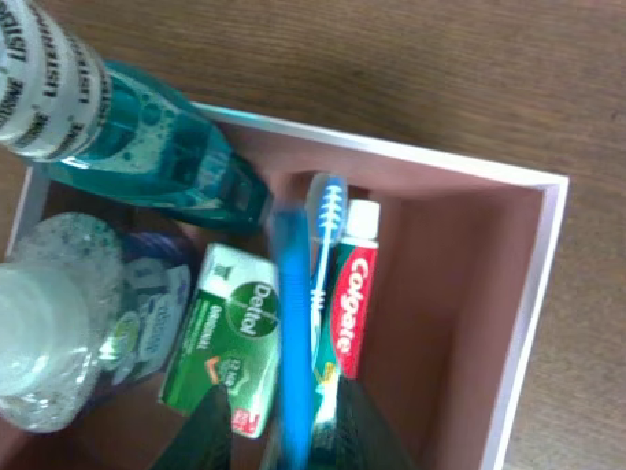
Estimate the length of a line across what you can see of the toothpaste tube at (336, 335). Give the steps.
Actual span ≈ 2.0 cm
Endpoints: (321, 333), (361, 340)
Apparent span = √((361 − 321)² + (340 − 333)²) = 41 px
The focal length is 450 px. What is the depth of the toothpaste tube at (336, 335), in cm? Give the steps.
Depth = focal length × actual span / apparent span = 450 × 2.0 / 41 = 22.0 cm
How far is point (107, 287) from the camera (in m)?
0.161
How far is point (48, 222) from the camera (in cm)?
16.8
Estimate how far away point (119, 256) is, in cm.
16.8
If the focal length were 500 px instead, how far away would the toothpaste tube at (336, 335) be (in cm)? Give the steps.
Depth = focal length × actual span / apparent span = 500 × 2.0 / 41 = 24.4 cm
